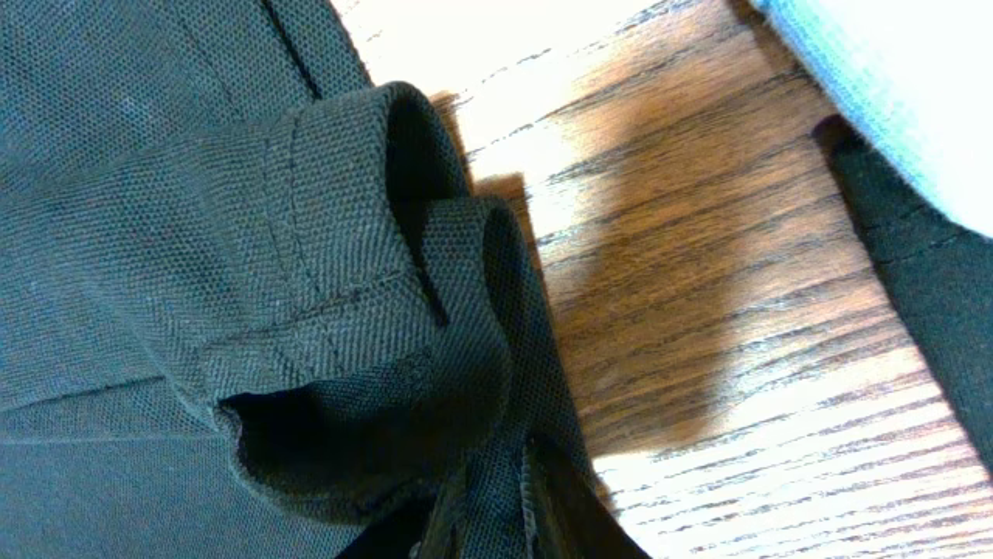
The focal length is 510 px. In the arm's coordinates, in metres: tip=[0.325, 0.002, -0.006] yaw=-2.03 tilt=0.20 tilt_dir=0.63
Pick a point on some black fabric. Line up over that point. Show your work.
Black fabric: pixel (933, 258)
Going straight down, the gripper lands at: (491, 462)
Error right in the picture ~ 0.063 m
Error up in the picture ~ 0.044 m
Picture right, in the arm's axes = (cos(yaw), sin(yaw)) = (cos(-2.03), sin(-2.03)) = (-0.443, -0.896)
Picture up, in the arm's axes = (-sin(yaw), cos(yaw)) = (0.896, -0.443)
Move = error right * picture right + error up * picture up = 0.063 * (-0.443, -0.896) + 0.044 * (0.896, -0.443) = (0.012, -0.076) m
New position = tip + move = (0.325, 0.002) + (0.012, -0.076) = (0.337, -0.074) m
Length of the move = sqrt(0.012**2 + (-0.076)**2) = 0.077 m
Lined up to begin with (within 0.02 m)? 0.077 >= 0.02, so no
